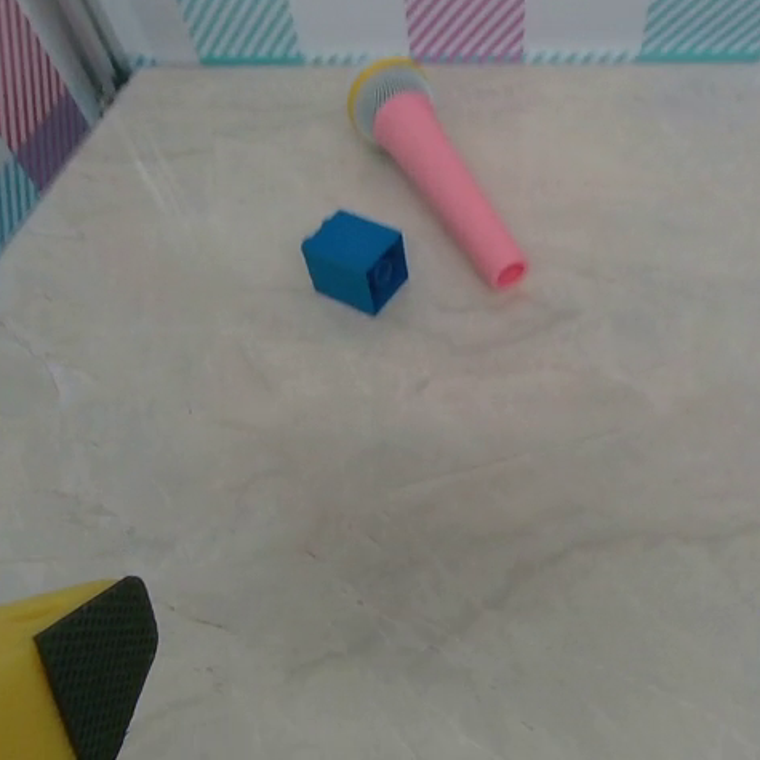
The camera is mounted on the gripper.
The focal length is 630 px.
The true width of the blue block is 5 cm.
